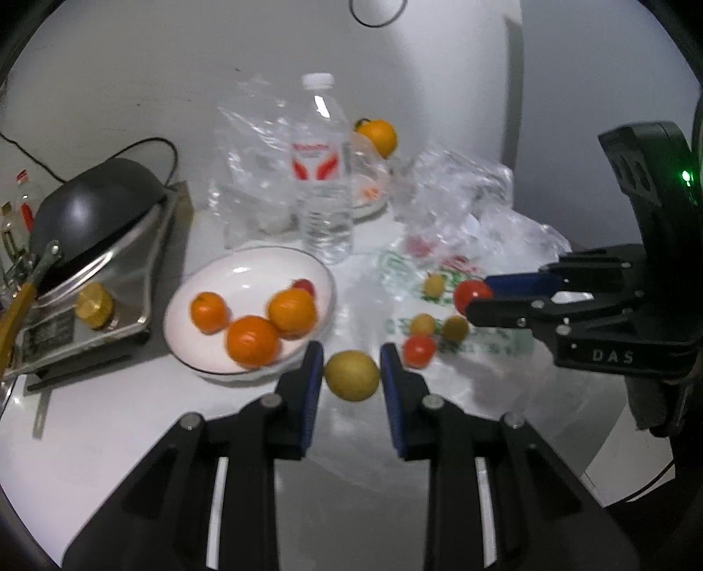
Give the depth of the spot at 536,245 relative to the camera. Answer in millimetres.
289

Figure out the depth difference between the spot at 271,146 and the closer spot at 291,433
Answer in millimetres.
207

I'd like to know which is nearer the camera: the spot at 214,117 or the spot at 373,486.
spot at 373,486

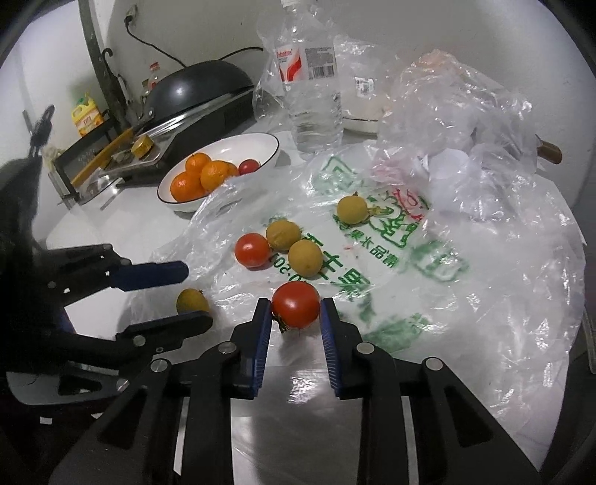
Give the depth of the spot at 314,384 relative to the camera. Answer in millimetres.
115

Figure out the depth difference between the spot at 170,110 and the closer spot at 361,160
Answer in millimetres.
165

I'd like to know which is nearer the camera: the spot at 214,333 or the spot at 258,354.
spot at 258,354

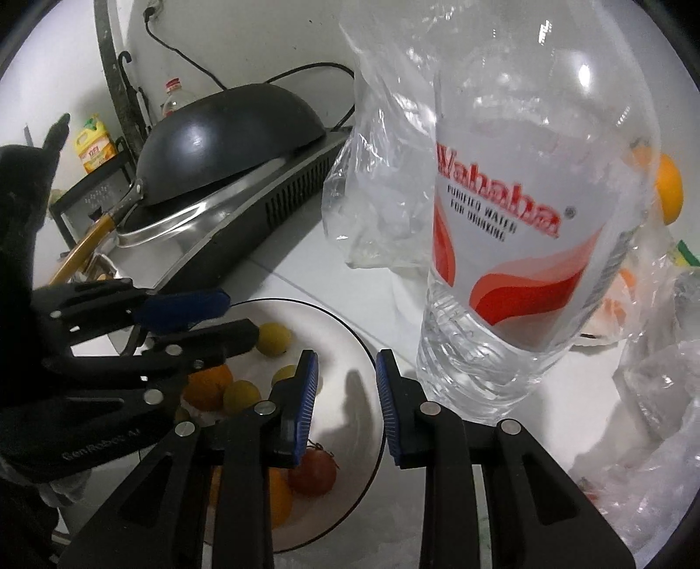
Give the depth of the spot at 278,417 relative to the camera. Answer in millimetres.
77

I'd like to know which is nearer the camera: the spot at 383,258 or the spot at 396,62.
spot at 396,62

